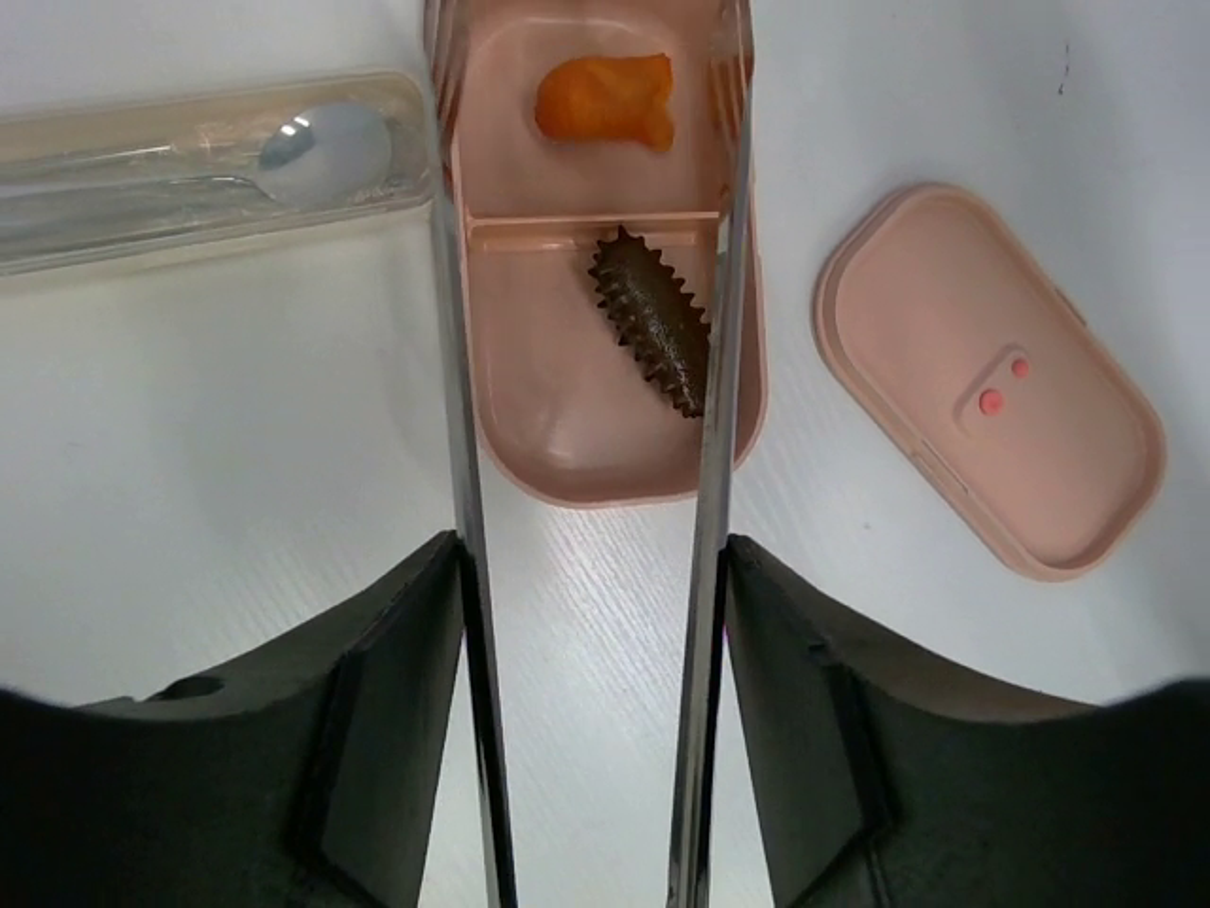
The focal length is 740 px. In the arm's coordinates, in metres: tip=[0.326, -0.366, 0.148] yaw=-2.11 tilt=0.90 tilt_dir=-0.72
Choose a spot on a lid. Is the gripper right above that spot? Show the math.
Lid: at (948, 331)
Spot straight below the gripper: (521, 514)
Offset right in the picture ≈ 0.179 m
Offset up in the picture ≈ 0.078 m
Picture right, in the arm's axes = (cos(yaw), sin(yaw)) = (cos(-2.11), sin(-2.11)) = (-0.513, -0.858)
Picture up, in the arm's axes = (-sin(yaw), cos(yaw)) = (0.858, -0.513)
Move = offset right × picture right + offset up × picture up = 0.179 × (-0.513, -0.858) + 0.078 × (0.858, -0.513) = (-0.025, -0.194) m
New position = tip + move = (0.326, -0.366) + (-0.025, -0.194) = (0.301, -0.560) m
Distance to move = √((-0.025)² + (-0.194)²) = 0.196 m
Lined up (within 0.02 m)? 0.196 ≥ 0.02, so no
